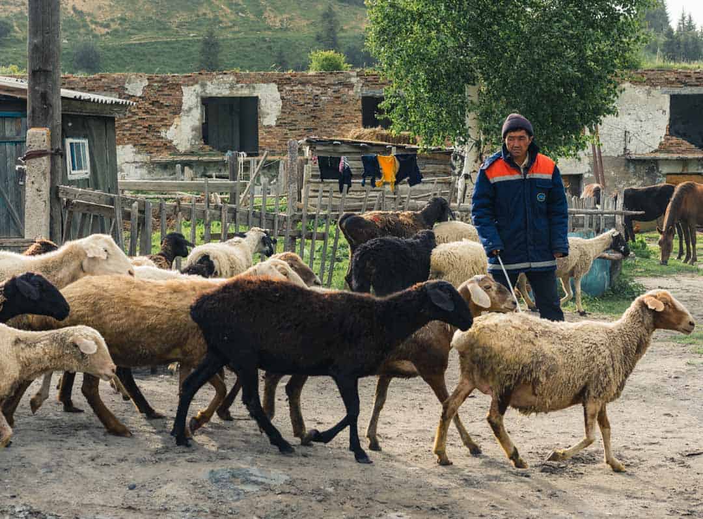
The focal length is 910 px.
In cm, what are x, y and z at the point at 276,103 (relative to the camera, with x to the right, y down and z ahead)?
(-255, -531, 3088)

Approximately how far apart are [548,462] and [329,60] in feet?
108

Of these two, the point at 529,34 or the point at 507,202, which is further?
the point at 529,34

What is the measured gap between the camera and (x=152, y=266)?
8.42 m

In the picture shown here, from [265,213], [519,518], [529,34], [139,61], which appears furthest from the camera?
[139,61]

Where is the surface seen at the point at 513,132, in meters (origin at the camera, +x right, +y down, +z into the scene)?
(1.28, -1.01, 7.19)

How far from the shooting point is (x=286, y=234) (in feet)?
42.4

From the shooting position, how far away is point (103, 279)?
22.3 ft

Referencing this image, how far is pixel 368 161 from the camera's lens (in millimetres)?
20438

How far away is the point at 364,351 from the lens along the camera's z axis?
6102mm

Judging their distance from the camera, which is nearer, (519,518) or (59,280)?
(519,518)

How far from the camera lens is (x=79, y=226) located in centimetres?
1067

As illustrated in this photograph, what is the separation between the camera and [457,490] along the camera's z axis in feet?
18.4

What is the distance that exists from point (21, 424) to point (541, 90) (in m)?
14.4

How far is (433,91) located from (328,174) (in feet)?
10.1

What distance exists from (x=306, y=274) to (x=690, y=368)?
13.6ft

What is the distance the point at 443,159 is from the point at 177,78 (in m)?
10.3

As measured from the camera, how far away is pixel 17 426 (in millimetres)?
6316

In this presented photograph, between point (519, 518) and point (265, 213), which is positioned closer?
point (519, 518)

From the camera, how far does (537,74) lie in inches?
727

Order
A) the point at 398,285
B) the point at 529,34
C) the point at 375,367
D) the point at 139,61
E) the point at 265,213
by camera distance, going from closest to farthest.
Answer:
the point at 375,367
the point at 398,285
the point at 265,213
the point at 529,34
the point at 139,61

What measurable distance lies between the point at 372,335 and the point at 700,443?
273 centimetres

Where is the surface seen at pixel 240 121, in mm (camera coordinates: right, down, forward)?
(-4612, -5748, 37812)
